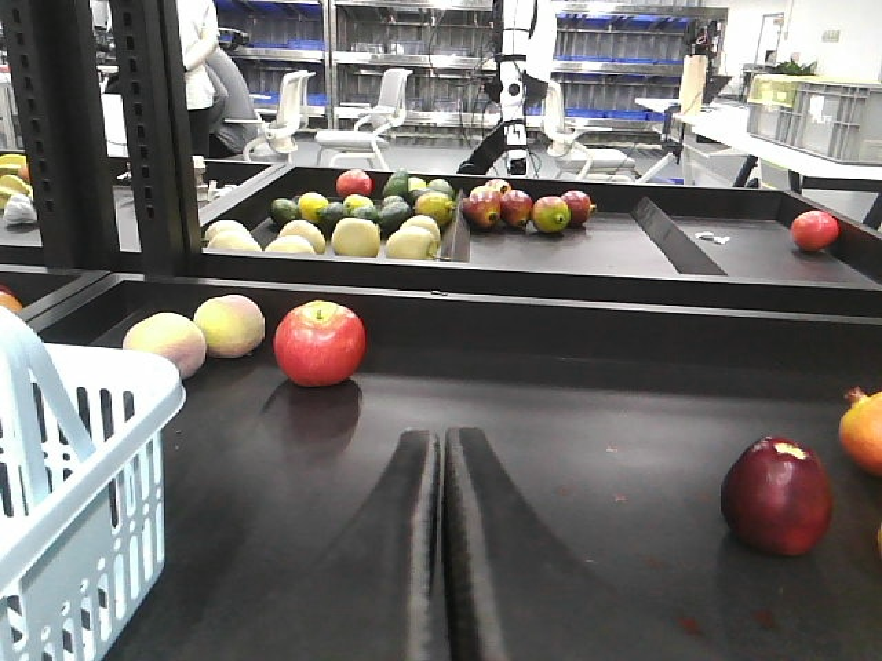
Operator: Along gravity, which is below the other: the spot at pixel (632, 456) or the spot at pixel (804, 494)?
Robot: spot at pixel (632, 456)
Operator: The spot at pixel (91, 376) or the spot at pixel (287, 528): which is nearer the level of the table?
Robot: spot at pixel (287, 528)
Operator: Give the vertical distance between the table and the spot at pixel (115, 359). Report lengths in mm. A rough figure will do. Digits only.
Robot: 153
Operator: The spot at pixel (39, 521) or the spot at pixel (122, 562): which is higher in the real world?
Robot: spot at pixel (39, 521)
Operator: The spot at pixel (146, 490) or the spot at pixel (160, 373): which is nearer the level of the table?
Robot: spot at pixel (146, 490)
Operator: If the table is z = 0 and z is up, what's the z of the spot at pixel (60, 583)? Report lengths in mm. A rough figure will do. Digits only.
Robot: 98
